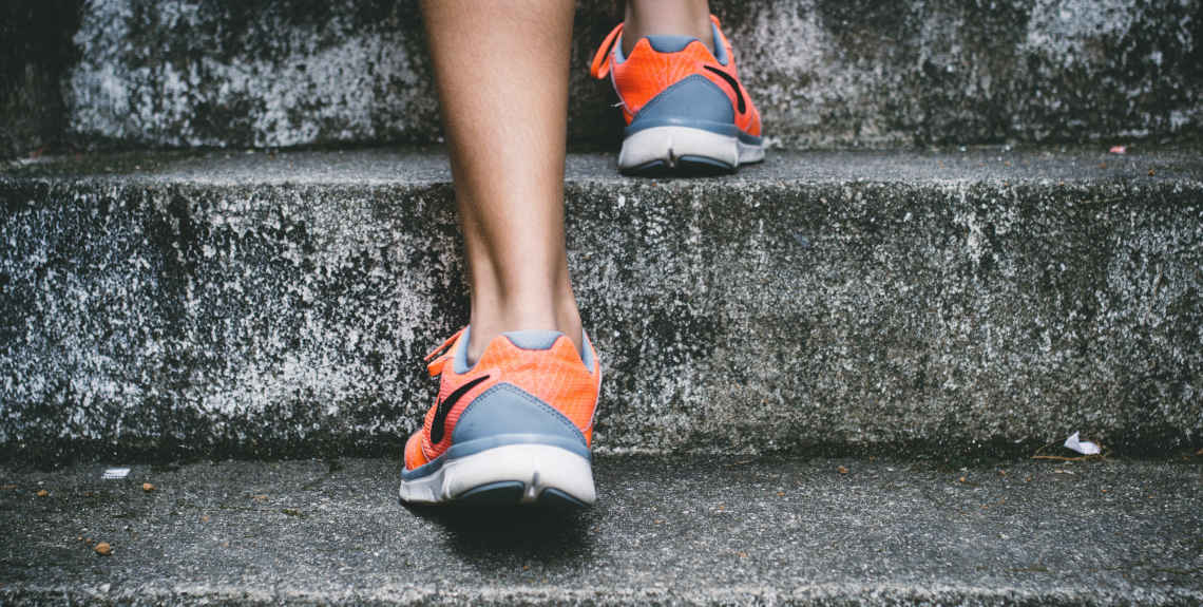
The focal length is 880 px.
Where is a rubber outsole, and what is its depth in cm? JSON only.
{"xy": [685, 152], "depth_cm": 60.2}
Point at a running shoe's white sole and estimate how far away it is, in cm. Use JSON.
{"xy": [507, 478], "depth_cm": 44.2}
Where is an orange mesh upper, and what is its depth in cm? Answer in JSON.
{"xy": [518, 373], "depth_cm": 47.3}
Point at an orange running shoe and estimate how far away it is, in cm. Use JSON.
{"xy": [507, 424], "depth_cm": 45.5}
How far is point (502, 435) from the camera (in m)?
0.453
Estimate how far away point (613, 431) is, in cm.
59.9
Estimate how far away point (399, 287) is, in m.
0.593
